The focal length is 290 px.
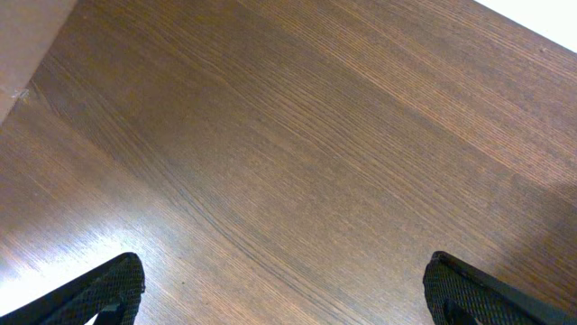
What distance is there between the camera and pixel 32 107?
1.402 ft

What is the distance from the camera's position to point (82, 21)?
425 millimetres

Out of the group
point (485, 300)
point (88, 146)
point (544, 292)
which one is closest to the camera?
point (485, 300)

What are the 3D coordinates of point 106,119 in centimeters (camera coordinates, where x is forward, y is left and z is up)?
(41.0, 25.9, 6.2)

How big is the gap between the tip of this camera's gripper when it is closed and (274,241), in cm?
28.1

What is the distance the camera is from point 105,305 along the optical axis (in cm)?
7.6

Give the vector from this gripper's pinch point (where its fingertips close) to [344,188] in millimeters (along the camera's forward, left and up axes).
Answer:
(266, -68, 3)

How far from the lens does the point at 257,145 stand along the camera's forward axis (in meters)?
0.379

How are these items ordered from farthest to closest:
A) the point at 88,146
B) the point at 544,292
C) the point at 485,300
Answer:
1. the point at 88,146
2. the point at 544,292
3. the point at 485,300

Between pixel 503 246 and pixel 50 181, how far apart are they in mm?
599

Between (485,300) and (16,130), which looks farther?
(16,130)

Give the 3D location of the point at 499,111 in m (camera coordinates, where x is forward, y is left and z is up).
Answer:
(0.342, -0.246, 0.061)

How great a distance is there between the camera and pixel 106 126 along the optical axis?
1.343ft

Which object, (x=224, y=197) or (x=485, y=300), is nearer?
(x=485, y=300)

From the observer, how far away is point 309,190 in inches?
14.42

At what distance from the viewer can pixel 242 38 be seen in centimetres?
39.0

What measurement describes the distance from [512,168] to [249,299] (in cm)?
35.3

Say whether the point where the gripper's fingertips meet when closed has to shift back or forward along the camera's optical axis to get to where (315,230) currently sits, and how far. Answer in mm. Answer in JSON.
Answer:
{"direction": "forward", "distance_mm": 267}

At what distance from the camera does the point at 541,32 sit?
33.7cm

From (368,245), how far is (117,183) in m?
0.344

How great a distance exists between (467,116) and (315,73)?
0.622ft

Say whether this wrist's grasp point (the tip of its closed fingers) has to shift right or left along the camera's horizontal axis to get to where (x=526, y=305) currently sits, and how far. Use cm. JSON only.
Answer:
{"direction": "right", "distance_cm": 5.0}

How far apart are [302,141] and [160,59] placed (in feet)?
0.754

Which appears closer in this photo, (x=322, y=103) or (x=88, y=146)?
(x=322, y=103)

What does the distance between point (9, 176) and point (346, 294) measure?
0.506m

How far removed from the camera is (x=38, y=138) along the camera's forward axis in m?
0.423

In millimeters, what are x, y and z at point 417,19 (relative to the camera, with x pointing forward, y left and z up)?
(360, -159, 179)
